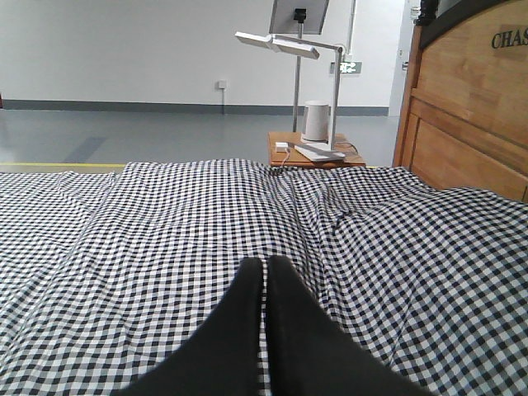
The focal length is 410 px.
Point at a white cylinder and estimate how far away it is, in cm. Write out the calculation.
Pixel: (315, 120)
Edges: (314, 141), (318, 101)
Size in the image = sqrt((318 - 314)^2 + (141 - 101)^2) = 40 px
True size ≈ 18.8 cm
Distance from the camera = focal length * true size / size in the image = 410 * 18.8 / 40 = 192.7 cm
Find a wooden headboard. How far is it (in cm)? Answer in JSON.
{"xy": [462, 108], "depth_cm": 111.2}
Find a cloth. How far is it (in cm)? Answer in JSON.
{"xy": [207, 214], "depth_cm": 102.5}
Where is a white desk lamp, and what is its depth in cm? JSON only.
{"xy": [285, 43], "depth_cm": 146.5}
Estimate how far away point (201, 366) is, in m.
0.065
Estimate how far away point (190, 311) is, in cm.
68.1
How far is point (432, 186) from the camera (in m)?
1.339
